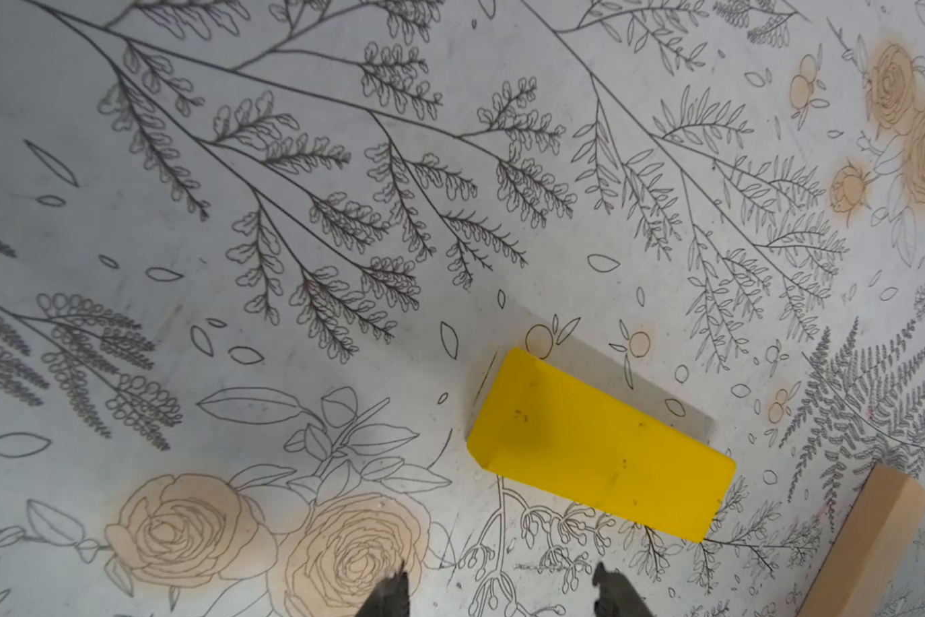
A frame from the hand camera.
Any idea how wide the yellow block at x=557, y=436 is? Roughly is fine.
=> I'd say 3 centimeters.
